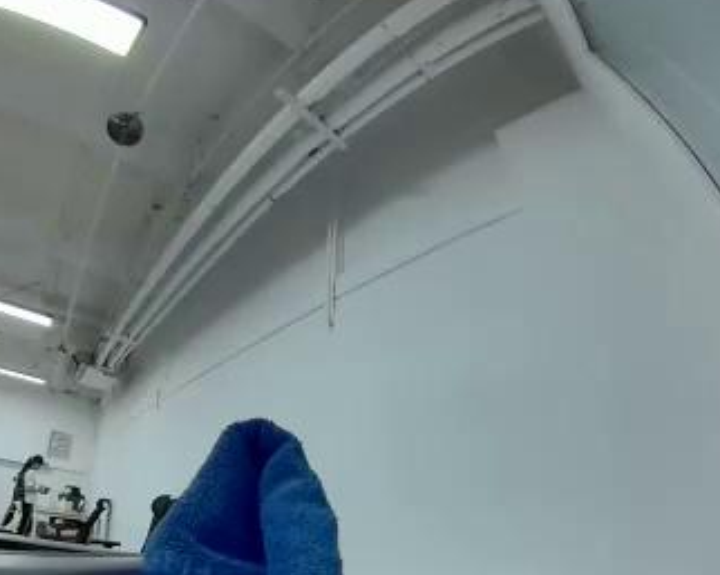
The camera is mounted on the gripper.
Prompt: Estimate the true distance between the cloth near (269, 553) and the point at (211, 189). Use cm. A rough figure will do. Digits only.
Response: 185

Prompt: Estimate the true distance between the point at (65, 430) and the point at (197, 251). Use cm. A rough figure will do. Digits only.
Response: 419

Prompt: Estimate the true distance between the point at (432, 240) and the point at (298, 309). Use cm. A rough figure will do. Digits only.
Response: 75

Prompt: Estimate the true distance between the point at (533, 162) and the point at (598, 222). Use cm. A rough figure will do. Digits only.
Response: 37

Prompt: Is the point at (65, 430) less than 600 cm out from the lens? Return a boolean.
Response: True

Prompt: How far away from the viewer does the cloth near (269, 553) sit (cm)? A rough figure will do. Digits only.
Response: 7

